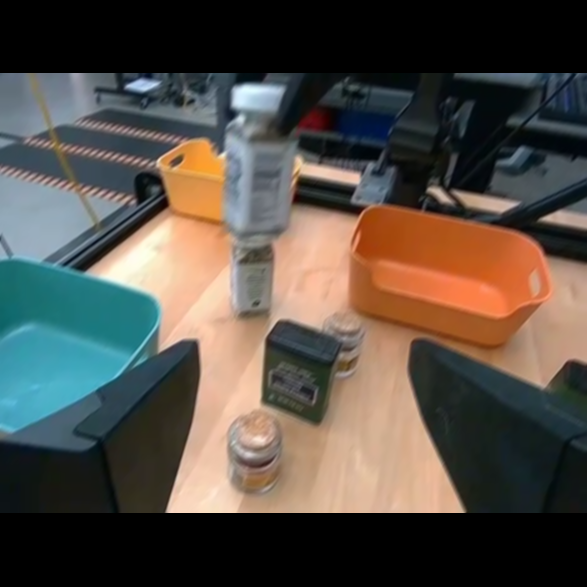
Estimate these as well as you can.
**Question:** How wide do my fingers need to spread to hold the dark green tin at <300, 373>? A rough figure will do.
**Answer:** 6 centimetres

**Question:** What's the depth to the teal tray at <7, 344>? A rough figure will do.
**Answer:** 41 centimetres

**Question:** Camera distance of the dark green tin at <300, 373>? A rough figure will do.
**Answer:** 32 centimetres

